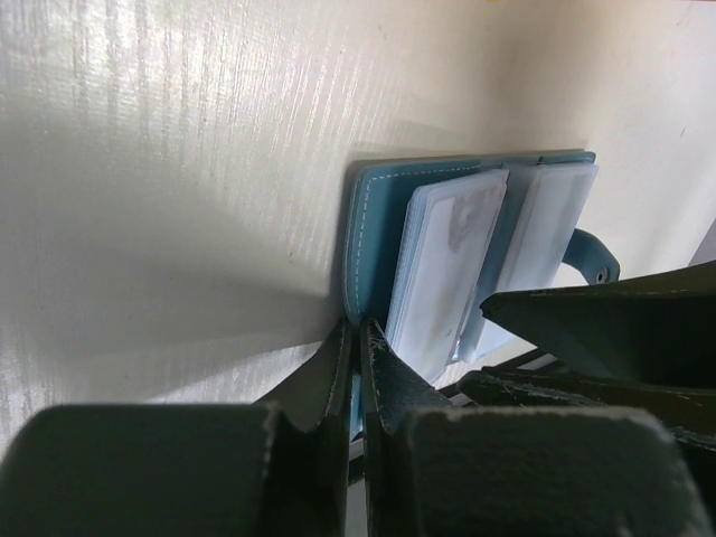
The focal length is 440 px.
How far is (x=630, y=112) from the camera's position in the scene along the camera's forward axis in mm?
227

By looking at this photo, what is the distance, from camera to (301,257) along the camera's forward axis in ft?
0.405

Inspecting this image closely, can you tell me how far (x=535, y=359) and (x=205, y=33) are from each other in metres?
0.292

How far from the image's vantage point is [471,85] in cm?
13.7

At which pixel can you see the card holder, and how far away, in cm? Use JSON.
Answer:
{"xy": [375, 224], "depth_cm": 13.0}

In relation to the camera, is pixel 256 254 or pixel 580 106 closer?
pixel 256 254

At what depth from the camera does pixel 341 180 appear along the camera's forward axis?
0.394 feet

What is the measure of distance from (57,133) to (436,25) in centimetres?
9.4

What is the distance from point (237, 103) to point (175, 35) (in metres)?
0.017

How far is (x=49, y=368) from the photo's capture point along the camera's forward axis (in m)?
0.091

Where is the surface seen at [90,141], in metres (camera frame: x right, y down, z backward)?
(-0.048, -0.024, -0.077)

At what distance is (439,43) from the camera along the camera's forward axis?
12.0cm

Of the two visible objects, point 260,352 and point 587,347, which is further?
point 587,347

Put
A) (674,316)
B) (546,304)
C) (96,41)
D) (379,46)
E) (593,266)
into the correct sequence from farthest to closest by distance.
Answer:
(593,266) → (546,304) → (674,316) → (379,46) → (96,41)

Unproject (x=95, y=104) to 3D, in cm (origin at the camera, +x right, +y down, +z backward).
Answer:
(-4.6, -3.0, -7.5)

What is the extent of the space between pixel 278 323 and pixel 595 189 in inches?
8.05

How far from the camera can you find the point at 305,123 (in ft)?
0.343

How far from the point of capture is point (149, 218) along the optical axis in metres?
0.091
